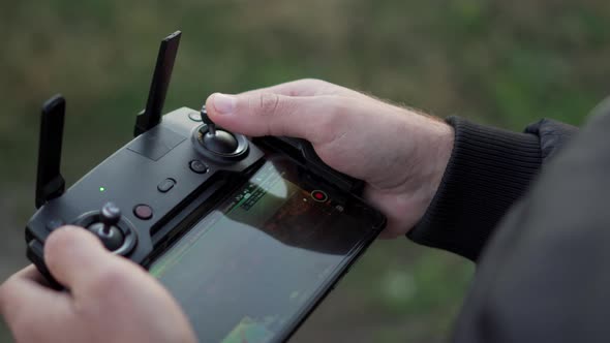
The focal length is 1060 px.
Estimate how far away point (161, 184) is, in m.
0.568
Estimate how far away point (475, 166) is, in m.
0.621
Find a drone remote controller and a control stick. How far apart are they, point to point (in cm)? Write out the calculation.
Drone remote controller: pixel (150, 174), depth ≈ 56.9 cm
Control stick: pixel (109, 227), depth ≈ 53.1 cm
Offset across the image ≈ 3.1 cm
Depth offset = 56.9 - 53.1 = 3.8 cm
Straight-line distance = sqrt(offset across the image^2 + depth offset^2) = sqrt(3.1^2 + 3.8^2) = 4.9 cm
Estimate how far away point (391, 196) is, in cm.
65.0
